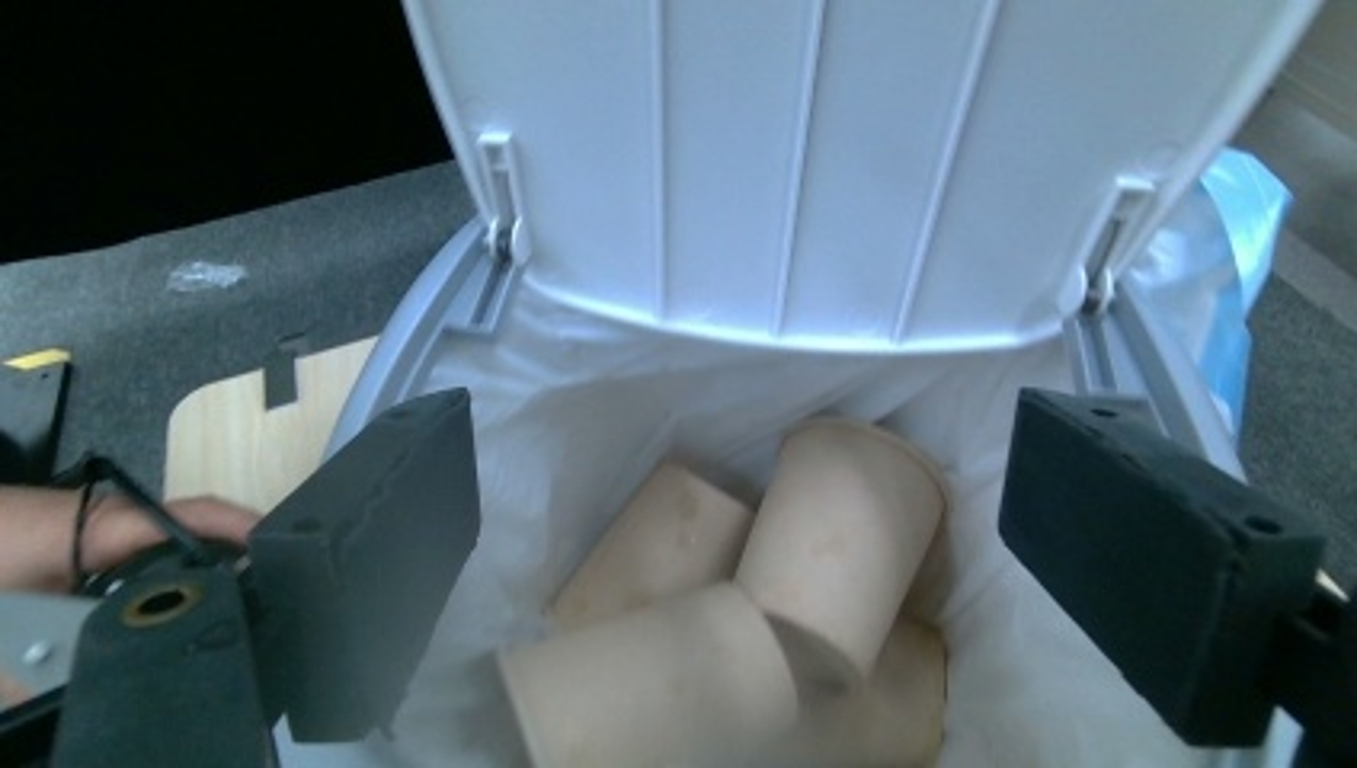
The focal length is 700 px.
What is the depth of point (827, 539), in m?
0.255
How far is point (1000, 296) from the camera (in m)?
0.175
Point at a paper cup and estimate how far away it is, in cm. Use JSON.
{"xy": [856, 504], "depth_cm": 25.9}
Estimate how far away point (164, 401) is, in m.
1.260
